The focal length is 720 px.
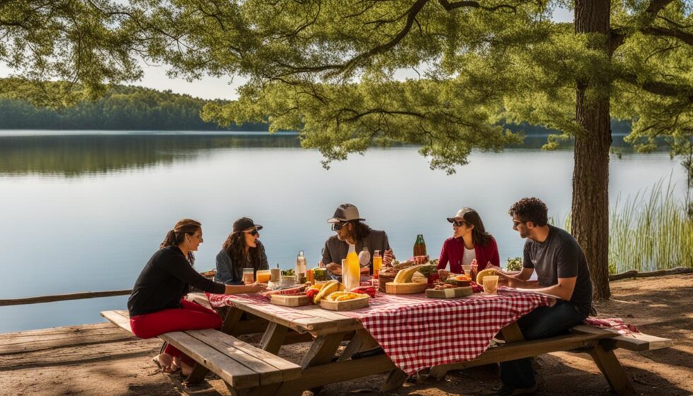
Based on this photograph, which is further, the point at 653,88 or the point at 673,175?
the point at 673,175

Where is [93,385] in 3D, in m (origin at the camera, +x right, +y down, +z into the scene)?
(-1.83, 1.35, 5.25)

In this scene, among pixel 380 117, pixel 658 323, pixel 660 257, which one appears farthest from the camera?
pixel 660 257

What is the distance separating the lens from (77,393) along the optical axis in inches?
199

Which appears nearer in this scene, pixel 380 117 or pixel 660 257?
pixel 380 117

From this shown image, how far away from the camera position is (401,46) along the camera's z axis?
8342mm

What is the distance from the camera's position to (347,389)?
4.99 m

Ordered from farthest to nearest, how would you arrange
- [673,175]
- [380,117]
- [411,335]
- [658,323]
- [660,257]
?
[673,175], [660,257], [380,117], [658,323], [411,335]

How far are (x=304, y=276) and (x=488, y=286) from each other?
1262mm

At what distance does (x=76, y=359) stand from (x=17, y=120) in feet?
163

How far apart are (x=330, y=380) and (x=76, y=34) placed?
395cm

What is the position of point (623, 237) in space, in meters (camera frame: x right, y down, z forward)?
(4.60, 0.65, 11.99)

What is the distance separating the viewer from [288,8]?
7777 millimetres

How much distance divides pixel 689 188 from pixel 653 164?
87.5 feet

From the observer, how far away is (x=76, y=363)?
5.96m

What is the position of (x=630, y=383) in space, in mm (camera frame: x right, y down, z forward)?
(1868, 1221, 4749)

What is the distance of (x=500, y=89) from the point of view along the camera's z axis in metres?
7.83

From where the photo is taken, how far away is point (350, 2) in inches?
328

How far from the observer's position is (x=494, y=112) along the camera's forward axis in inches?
364

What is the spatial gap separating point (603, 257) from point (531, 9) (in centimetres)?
340

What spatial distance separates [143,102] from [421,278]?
4074cm

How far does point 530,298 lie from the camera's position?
4.36 metres

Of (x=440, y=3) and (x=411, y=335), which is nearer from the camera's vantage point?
(x=411, y=335)
